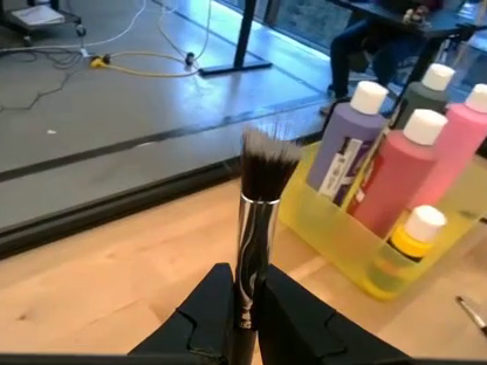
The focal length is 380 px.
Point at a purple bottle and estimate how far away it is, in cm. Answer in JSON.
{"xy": [357, 122], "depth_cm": 35.5}
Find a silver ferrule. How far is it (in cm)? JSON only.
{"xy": [258, 212], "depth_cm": 8.1}
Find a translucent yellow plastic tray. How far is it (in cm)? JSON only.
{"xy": [383, 273], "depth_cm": 35.2}
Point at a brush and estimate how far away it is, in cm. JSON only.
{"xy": [271, 156], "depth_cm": 7.5}
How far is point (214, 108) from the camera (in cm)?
251.2
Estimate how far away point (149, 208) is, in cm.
42.0
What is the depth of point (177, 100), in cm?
250.7
